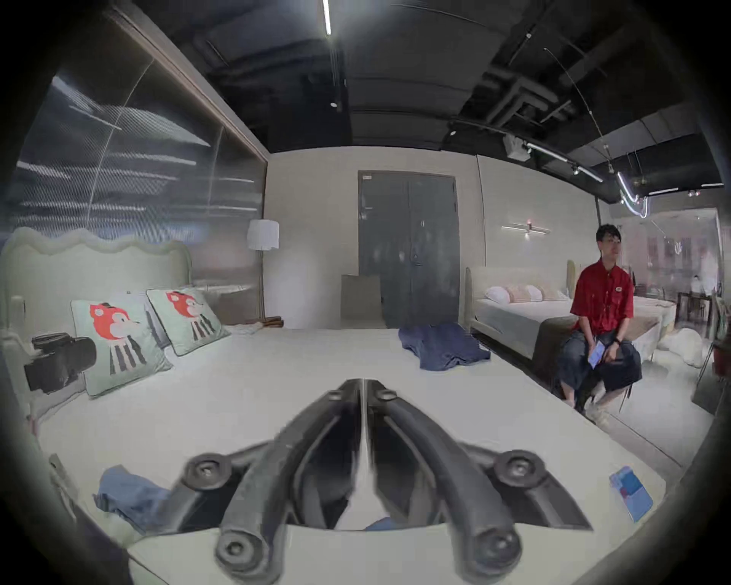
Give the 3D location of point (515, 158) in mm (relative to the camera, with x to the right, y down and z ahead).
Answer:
(2613, -2332, 2679)

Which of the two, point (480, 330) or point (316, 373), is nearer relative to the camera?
point (316, 373)

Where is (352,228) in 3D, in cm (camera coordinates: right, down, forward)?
(-16.8, -86.6, 281.6)

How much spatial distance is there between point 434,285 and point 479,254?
83.9 centimetres

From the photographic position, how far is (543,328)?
1.340 meters

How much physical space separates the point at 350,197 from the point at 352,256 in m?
0.828

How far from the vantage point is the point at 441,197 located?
2.801 meters

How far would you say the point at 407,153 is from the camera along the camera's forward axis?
273.0cm

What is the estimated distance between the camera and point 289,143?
268.3cm

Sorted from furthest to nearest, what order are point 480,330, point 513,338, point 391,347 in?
point 480,330, point 513,338, point 391,347

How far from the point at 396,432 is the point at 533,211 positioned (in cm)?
416.9

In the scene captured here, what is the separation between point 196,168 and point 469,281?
340.2cm

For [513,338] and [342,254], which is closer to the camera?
[513,338]

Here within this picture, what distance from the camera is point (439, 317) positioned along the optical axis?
9.755 ft

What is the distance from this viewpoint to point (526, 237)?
281.6 centimetres

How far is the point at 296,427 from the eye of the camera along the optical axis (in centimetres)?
6.6

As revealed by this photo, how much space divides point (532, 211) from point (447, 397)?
3806 millimetres

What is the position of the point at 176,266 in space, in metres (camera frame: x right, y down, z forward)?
(-1.364, -0.192, 1.170)

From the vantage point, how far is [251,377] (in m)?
0.661

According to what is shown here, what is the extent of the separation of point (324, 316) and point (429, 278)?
1.536 metres

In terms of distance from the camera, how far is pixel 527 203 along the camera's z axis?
2.768 m

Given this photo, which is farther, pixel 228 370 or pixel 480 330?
pixel 480 330

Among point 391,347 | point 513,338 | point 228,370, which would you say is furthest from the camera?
point 513,338
